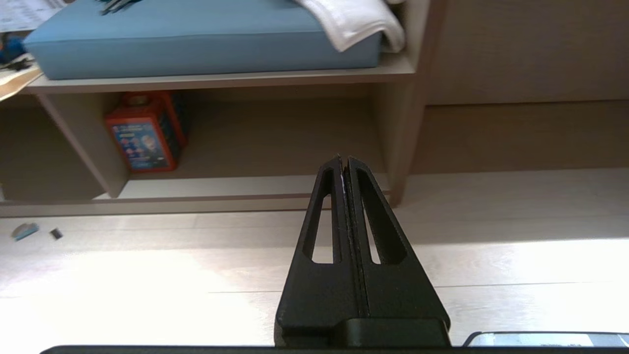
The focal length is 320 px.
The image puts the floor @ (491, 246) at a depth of 0.848m.
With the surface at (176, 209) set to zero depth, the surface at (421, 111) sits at -0.215m.
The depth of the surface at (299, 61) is 0.652m.
